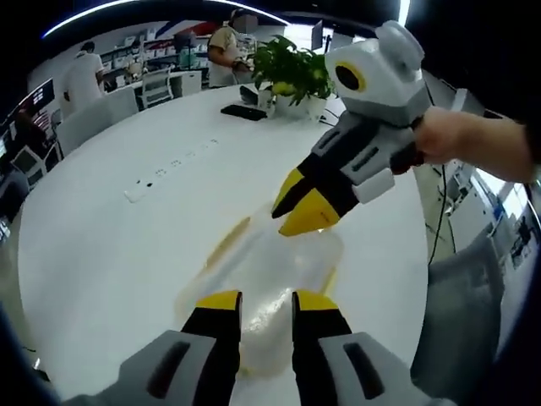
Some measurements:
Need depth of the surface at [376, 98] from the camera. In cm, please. 9.0
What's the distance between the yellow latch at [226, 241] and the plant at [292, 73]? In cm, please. 56.0
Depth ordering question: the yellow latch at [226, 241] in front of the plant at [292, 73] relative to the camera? Yes.
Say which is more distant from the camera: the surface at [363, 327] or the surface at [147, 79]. surface at [147, 79]
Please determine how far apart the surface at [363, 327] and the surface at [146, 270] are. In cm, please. 30.6
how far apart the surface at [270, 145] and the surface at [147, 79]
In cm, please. 284.1
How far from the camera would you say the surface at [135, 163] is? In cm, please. 33.8
